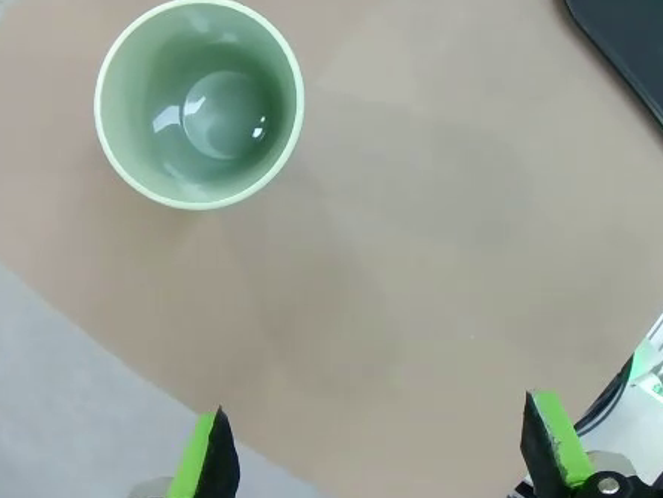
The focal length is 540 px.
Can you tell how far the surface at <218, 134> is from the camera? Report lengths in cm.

36.2 centimeters

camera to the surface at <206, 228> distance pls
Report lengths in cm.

37.6 centimeters

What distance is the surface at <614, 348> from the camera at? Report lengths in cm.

44.3 centimeters

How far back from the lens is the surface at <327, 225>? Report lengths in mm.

385 millimeters

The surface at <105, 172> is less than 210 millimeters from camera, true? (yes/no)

no

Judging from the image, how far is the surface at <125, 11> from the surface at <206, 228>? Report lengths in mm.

167 millimeters

